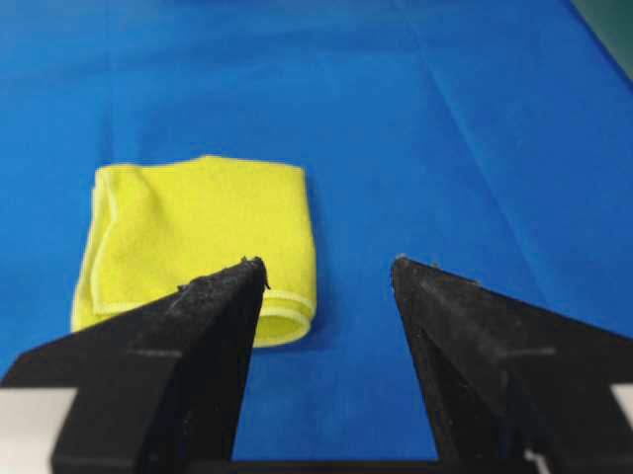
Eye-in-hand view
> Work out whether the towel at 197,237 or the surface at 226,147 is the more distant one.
The surface at 226,147 is the farther one.
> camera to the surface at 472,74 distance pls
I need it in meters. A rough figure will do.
Somewhere near 0.56 meters.
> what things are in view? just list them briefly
a yellow cloth, a blue surface and a black gripper
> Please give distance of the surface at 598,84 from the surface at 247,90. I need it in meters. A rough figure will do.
Best guess: 0.30 meters.
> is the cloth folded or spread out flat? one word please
folded
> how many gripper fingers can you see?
there are two gripper fingers.
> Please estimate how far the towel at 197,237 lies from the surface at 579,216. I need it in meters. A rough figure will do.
roughly 0.27 meters
